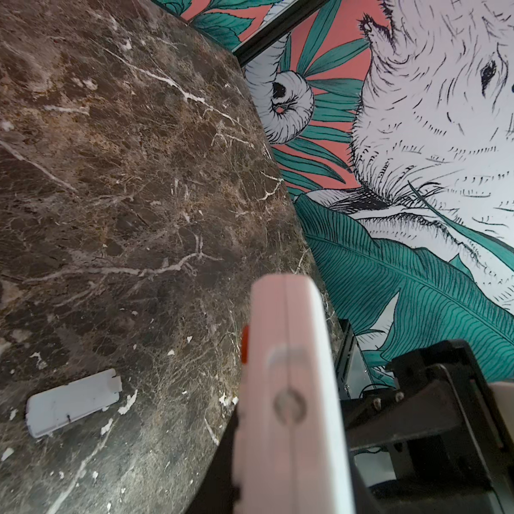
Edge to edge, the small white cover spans 1.0 in.
